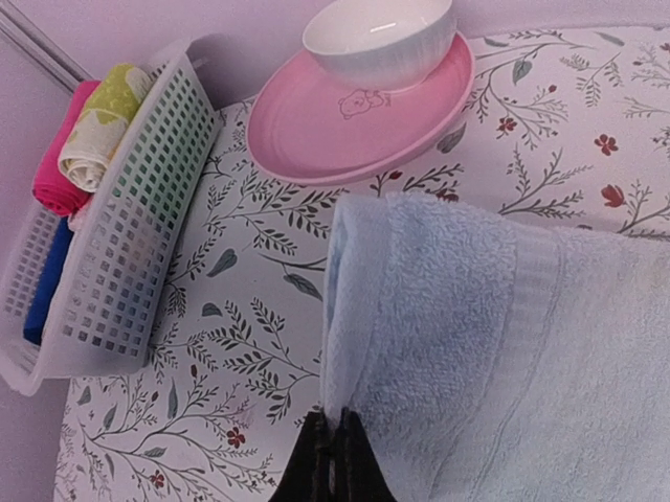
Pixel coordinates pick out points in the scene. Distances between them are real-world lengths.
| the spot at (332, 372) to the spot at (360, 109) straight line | 230mm |
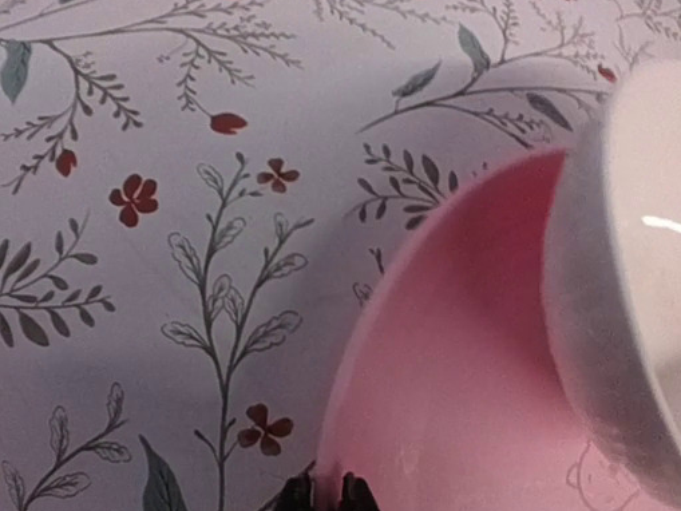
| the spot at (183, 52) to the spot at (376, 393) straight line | 136mm |
